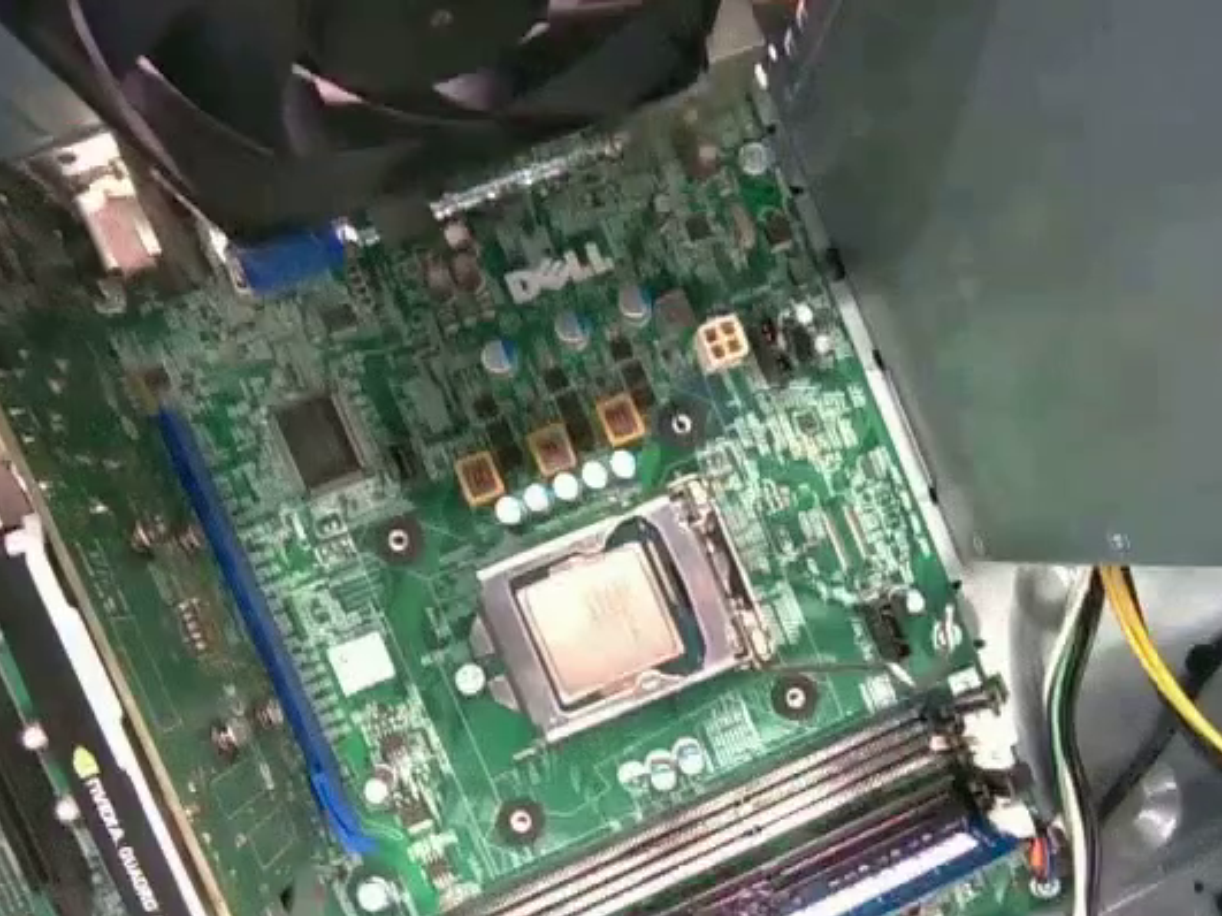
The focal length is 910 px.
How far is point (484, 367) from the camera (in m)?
0.308
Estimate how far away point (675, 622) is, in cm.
30.3
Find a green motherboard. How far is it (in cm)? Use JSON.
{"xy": [604, 357], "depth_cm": 31.1}
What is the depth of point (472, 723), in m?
0.304
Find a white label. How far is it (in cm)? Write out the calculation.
Location: (564, 270)
Endpoints: (510, 290), (603, 255)
Size in the image = sqrt((603 - 510)^2 + (290 - 255)^2) = 99 px
Physical size: about 3.4 cm
Distance from the camera = focal length * physical size / size in the image = 910 * 3.4 / 99 = 31.3 cm
